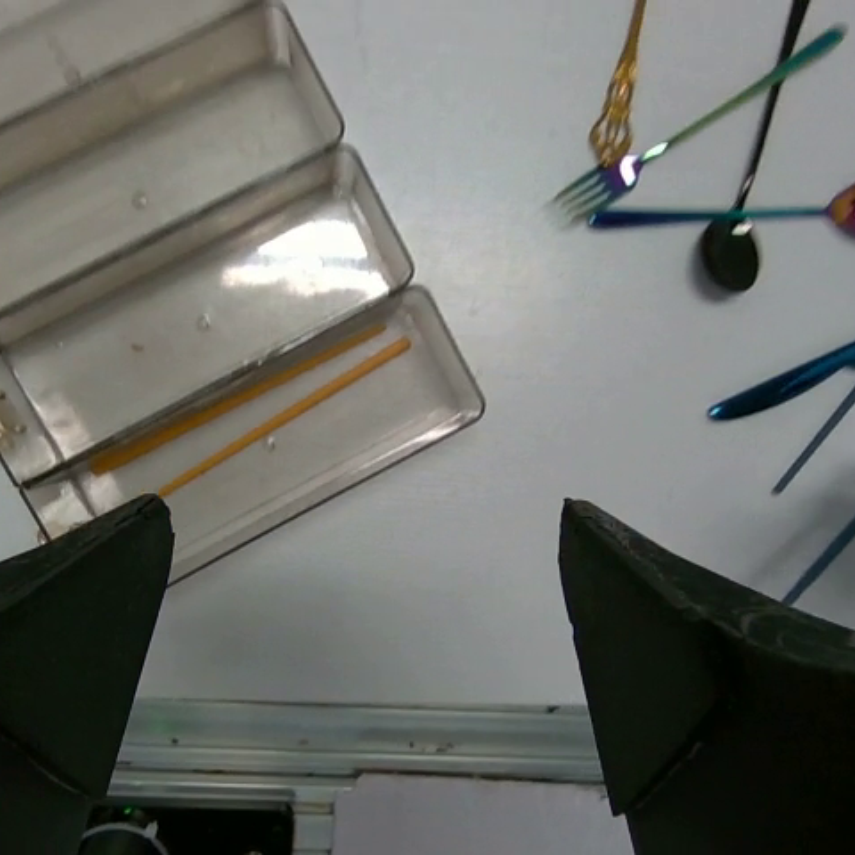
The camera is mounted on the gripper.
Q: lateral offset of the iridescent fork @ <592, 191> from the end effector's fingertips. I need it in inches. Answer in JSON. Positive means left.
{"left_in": -5.0}
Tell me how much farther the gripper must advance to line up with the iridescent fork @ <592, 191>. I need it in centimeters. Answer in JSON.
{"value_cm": 30.0}
